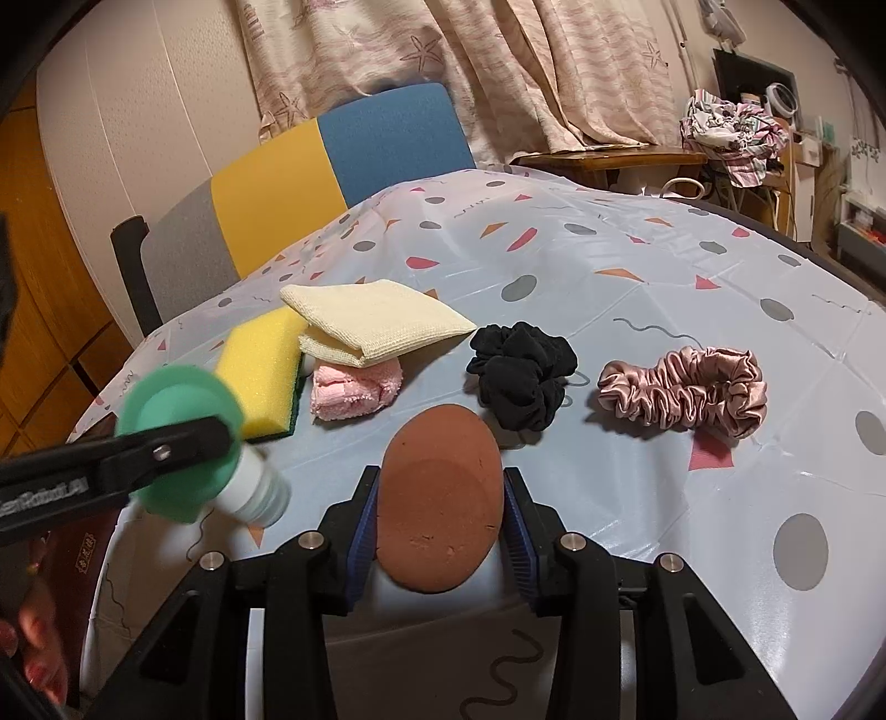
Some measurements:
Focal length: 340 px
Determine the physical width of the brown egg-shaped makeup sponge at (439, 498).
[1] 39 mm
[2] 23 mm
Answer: 1
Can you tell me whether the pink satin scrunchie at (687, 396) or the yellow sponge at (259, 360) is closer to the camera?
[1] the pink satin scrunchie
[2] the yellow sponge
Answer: 1
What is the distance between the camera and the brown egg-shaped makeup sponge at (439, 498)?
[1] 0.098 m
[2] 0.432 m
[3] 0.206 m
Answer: 1
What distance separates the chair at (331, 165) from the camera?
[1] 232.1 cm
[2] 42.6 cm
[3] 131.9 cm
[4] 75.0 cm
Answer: 4
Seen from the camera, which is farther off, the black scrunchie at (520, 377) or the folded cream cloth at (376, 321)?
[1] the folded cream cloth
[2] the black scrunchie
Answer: 1
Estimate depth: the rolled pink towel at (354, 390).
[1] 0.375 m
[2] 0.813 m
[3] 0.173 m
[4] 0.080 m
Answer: 3
